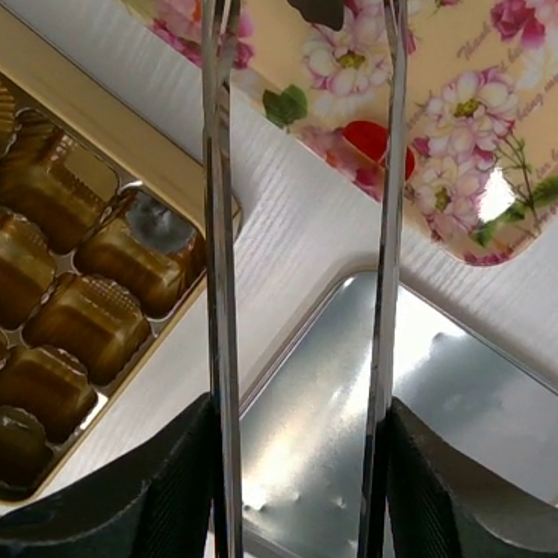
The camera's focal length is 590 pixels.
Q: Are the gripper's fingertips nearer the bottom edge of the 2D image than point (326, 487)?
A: No.
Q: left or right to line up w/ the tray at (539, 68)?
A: Right.
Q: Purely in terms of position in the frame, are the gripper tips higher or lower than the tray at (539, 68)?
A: Lower.
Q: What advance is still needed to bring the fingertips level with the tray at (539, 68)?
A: 15cm.
